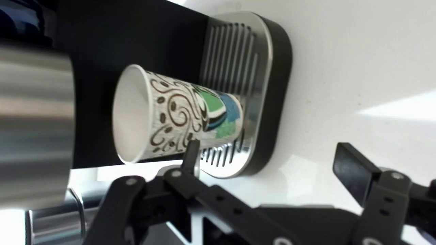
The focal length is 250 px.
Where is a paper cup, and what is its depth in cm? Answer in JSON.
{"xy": [183, 114], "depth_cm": 21.2}
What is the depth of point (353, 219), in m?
0.09
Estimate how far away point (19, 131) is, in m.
0.14
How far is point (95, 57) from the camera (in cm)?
25.1
